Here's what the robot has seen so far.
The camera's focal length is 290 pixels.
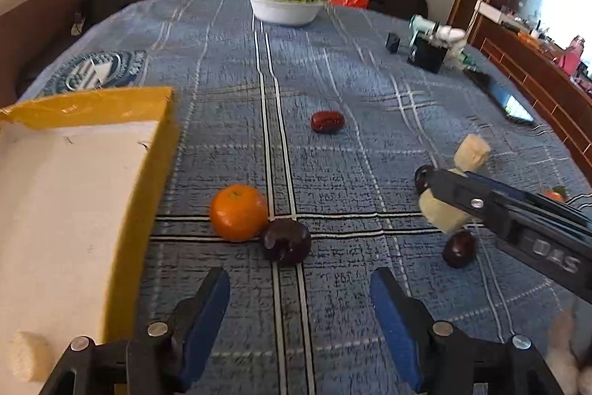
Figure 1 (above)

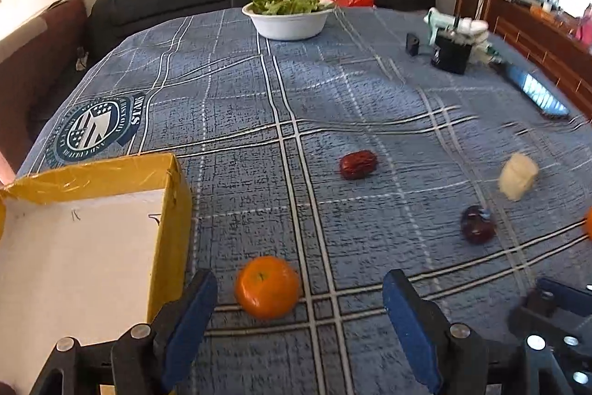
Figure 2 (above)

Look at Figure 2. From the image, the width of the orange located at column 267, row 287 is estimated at 3 cm.
